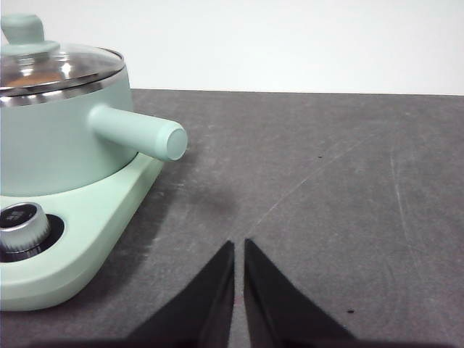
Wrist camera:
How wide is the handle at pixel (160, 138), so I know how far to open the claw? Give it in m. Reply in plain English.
Measured across, the handle at pixel (160, 138) comes to 0.027 m.
